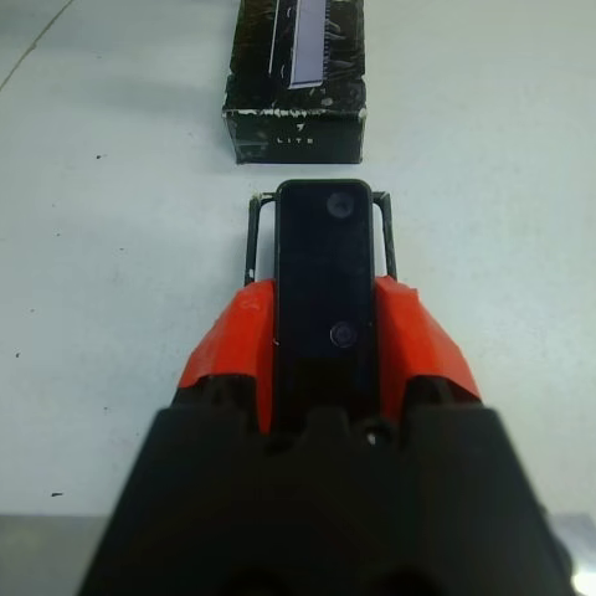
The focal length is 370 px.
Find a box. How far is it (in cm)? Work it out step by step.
Pixel: (294, 99)
Edge pixels: (227, 81), (363, 81)
Size in the image = 363 - 227 = 136 px
Physical size ≈ 5.1 cm
Depth = focal length · physical size / size in the image = 370 · 5.1 / 136 = 13.9 cm
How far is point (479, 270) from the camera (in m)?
0.138
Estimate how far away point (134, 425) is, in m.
0.123
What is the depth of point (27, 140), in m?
0.163
